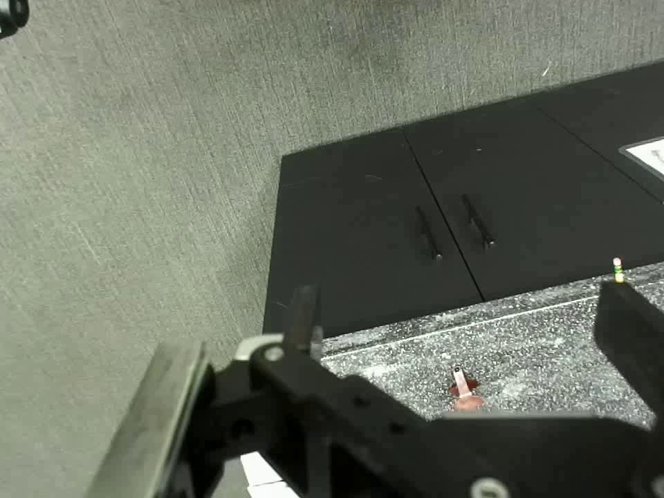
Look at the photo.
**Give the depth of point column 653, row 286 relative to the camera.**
about 0.594 m

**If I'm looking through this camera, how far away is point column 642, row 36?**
about 1.164 m

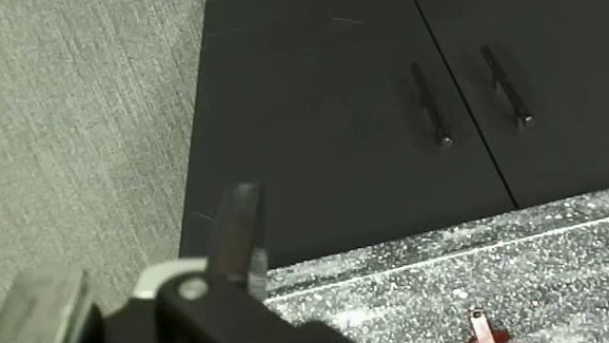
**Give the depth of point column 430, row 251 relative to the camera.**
about 0.639 m

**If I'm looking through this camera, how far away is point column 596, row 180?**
about 0.663 m

